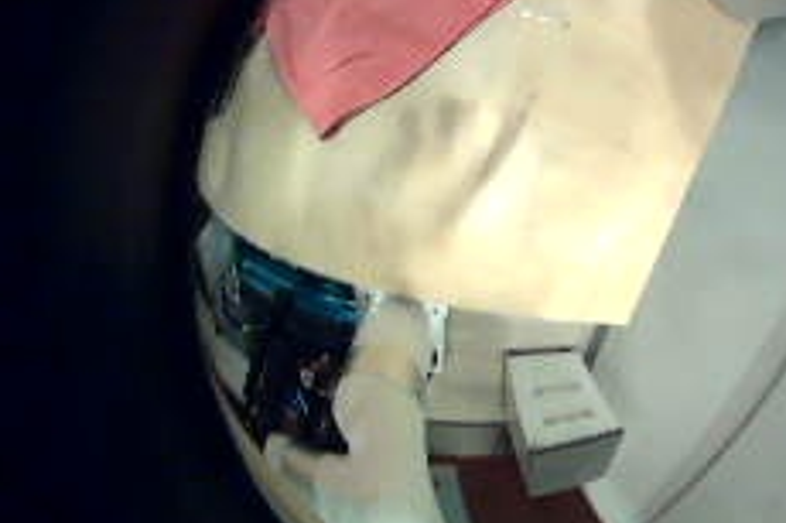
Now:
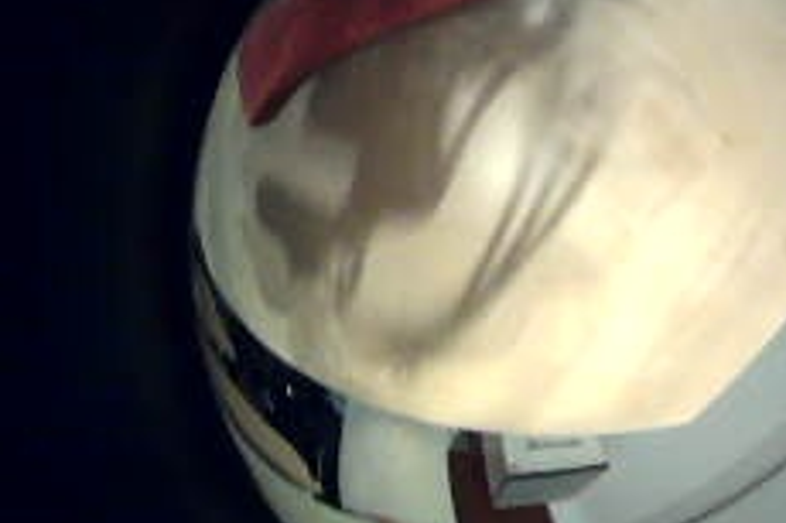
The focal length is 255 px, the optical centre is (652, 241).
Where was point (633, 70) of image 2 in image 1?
[479, 86]
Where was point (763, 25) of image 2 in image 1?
[539, 38]
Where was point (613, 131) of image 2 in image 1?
[477, 111]
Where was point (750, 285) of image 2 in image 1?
[601, 182]
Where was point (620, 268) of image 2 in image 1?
[498, 172]
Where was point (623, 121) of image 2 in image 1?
[480, 106]
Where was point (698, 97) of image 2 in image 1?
[511, 85]
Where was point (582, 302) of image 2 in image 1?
[485, 194]
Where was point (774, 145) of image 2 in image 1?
[570, 92]
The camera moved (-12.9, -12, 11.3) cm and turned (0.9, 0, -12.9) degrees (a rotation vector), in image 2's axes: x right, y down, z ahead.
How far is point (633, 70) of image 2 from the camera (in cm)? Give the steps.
Match in image 1: (479, 86)
Lens distortion: too large to triangulate
Depth by eye: about 9.1 cm
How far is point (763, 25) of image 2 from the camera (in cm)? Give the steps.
Match in image 1: (539, 38)
Lens distortion: too large to triangulate
Depth by eye: about 10.3 cm
